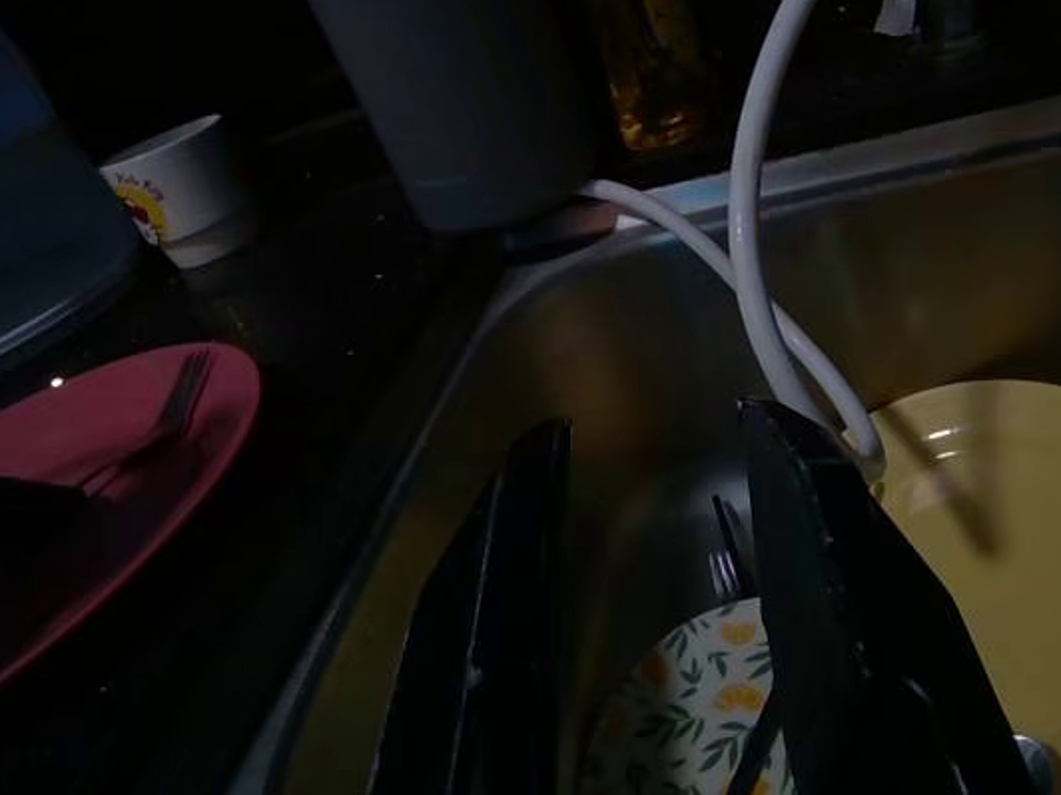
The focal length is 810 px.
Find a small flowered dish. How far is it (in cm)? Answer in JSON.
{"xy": [683, 730], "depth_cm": 36.5}
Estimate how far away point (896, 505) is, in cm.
40.5
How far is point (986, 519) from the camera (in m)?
0.378
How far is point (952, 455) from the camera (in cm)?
40.0
